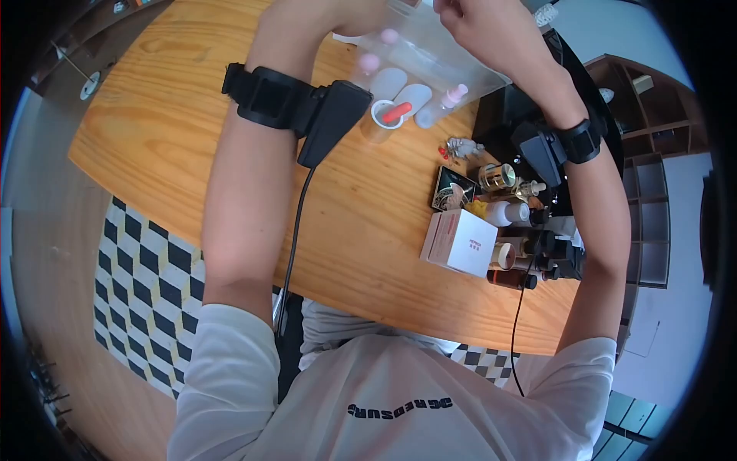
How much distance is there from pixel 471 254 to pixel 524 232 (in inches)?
6.35

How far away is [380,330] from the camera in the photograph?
1.580 feet

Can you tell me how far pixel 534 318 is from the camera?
15.84 inches

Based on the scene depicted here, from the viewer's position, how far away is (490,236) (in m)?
0.280

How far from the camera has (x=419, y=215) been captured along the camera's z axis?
1.084 ft

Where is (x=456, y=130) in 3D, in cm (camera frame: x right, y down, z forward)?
(16.6, -16.9, 35.3)

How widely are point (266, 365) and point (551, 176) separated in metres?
0.318

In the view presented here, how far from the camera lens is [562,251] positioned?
1.036 ft

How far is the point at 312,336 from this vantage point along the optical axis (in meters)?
0.495

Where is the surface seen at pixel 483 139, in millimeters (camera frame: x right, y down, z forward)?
(225, -163, 361)

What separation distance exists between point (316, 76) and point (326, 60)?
0.053 m

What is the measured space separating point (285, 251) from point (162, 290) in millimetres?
1089

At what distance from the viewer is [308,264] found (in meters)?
0.293

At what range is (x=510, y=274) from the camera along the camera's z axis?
12.67 inches

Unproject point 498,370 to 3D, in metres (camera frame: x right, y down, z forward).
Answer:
(1.123, 1.125, 1.397)

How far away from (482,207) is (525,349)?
391mm

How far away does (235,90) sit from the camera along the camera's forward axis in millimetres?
114
